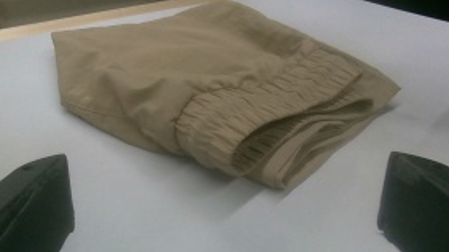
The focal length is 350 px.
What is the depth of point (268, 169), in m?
0.21
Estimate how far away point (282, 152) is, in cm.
21.4
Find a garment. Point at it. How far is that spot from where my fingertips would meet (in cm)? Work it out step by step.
Where the fingertips would meet: at (221, 169), depth ≈ 11.4 cm
Garment: at (215, 86), depth ≈ 23.6 cm
Ahead = object depth - fingertip depth = 23.6 - 11.4 = 12.2 cm
Right of the fingertips ≈ 0.7 cm
Down from the fingertips ≈ -4.8 cm
Straight-line distance = √(ahead² + right² + down²) = √(12.2² + 0.7² + (-4.8)²) = 13.1 cm
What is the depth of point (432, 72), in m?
0.37
